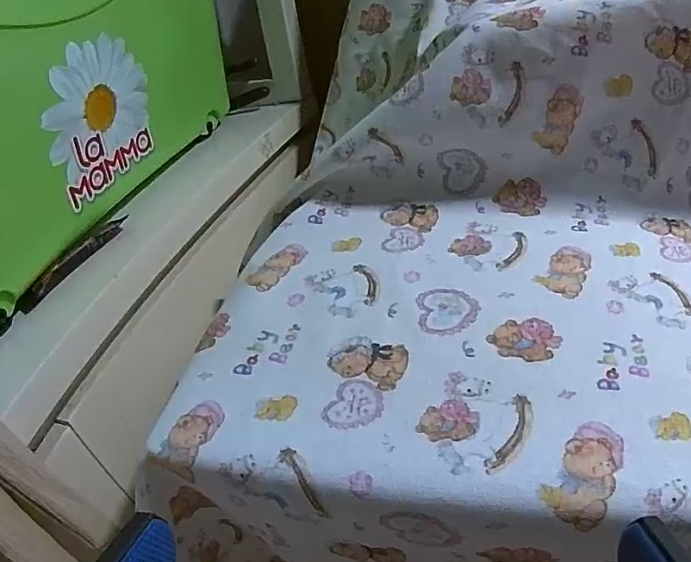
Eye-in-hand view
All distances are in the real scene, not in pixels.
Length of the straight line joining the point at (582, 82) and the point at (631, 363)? 6.9 in
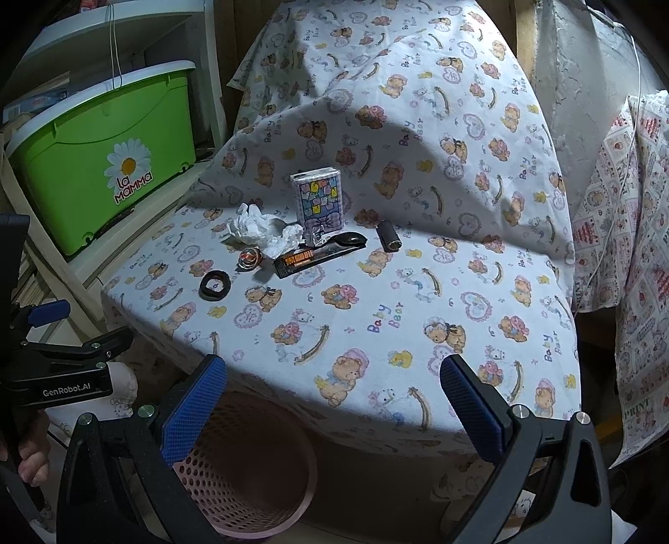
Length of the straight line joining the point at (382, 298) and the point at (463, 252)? 4.9 in
